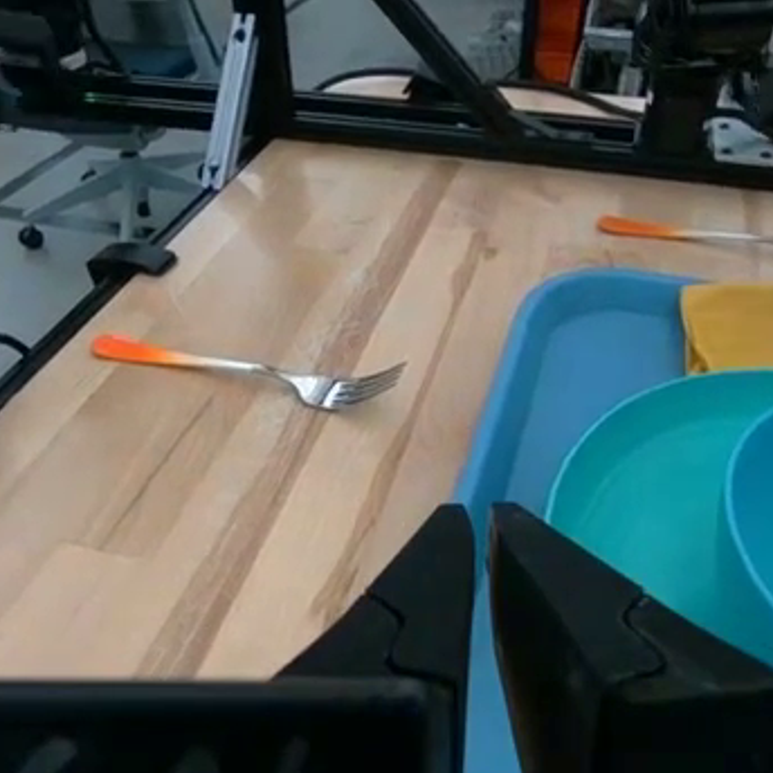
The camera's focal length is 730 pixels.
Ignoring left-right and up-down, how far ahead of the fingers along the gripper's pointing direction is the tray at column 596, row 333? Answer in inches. 13.7 in
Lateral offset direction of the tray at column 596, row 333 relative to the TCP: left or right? right
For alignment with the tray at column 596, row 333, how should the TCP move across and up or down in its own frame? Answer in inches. 4.3 in right, 2.4 in down
